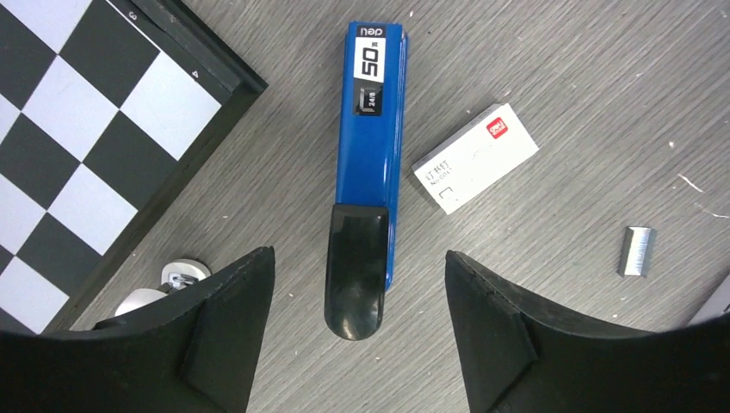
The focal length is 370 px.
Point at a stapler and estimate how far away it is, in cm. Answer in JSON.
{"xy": [370, 155], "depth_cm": 16.3}
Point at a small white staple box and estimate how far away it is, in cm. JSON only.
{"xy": [474, 158], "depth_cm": 18.6}
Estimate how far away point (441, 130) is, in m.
0.20
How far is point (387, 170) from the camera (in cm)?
16.4
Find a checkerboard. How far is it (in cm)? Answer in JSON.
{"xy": [78, 146], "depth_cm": 18.1}
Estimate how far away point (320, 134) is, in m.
0.21
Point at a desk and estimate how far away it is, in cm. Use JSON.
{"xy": [585, 77], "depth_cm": 18.8}
